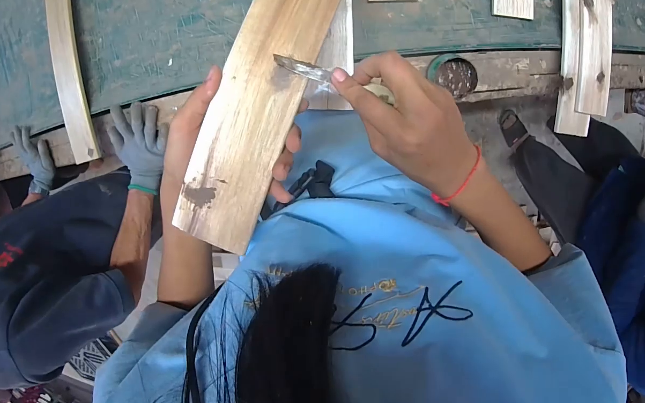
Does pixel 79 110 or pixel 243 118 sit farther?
pixel 79 110

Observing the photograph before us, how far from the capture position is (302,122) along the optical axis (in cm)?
42.4

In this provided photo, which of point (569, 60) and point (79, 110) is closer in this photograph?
point (569, 60)

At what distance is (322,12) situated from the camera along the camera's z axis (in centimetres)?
24.0

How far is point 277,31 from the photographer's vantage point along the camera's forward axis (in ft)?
0.794

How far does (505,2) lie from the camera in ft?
1.173

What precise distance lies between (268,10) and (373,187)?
19.9 cm

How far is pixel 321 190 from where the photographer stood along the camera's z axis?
0.333 meters

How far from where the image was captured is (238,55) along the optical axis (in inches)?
9.64

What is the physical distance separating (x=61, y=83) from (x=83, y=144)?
126mm

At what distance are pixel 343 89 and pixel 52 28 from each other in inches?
23.01

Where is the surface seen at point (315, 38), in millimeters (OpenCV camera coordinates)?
(-6, -131, 245)

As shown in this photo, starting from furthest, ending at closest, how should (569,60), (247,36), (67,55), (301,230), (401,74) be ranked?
1. (67,55)
2. (569,60)
3. (301,230)
4. (247,36)
5. (401,74)

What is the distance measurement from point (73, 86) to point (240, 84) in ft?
1.411

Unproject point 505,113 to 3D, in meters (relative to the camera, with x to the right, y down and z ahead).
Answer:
(0.787, -0.357, 1.225)

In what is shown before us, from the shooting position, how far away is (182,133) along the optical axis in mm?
246

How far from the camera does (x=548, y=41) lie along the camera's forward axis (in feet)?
1.199

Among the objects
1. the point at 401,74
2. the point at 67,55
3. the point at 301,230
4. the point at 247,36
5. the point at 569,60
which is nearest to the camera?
the point at 401,74

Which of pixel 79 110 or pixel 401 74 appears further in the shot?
pixel 79 110

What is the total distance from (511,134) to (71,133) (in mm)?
1507

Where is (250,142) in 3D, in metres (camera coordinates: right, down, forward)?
(-0.058, -0.047, 0.259)

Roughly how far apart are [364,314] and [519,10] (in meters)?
0.457

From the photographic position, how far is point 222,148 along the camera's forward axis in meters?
0.258
